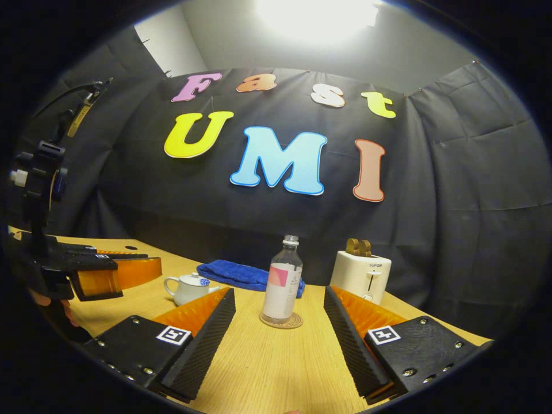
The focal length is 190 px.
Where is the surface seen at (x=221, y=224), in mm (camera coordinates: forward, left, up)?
(637, 196, -71)

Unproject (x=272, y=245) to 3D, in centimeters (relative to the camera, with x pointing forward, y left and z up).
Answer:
(62.3, 1.1, -15.3)

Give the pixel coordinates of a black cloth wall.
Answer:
(457, 189)

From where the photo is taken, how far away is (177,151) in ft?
2.20

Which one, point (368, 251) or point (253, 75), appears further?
point (253, 75)

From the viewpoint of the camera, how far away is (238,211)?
2.106ft

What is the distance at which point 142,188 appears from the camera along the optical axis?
63.6 centimetres

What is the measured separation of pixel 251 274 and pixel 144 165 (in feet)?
2.28

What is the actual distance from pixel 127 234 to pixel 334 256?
2.888 ft

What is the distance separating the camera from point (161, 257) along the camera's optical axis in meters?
0.55

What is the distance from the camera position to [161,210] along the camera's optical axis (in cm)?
65.6

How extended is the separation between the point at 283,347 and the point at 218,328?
195mm

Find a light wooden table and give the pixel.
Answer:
(279,374)

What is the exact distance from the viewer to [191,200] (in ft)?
2.15

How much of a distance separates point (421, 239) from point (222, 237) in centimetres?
81.0

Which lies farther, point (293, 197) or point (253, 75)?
point (253, 75)

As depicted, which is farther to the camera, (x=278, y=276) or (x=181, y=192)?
(x=181, y=192)

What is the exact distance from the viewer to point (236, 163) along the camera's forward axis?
2.207ft

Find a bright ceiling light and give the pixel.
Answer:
(316,11)

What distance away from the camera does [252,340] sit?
210 millimetres
